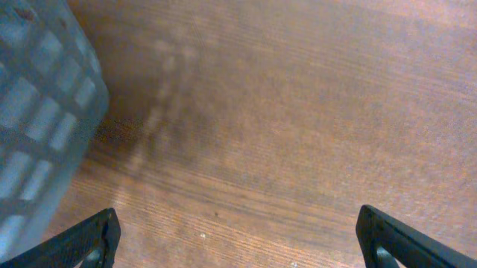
The TCP must translate sideways to align with the grey basket located at (x=54, y=92), by 12.4cm left.
For the fingertips to be even with the grey basket located at (x=54, y=92), the arm must advance 8.6cm.
As shown by the wrist cam, the gripper reaches the grey basket located at (x=54, y=92) in aim by moving up.
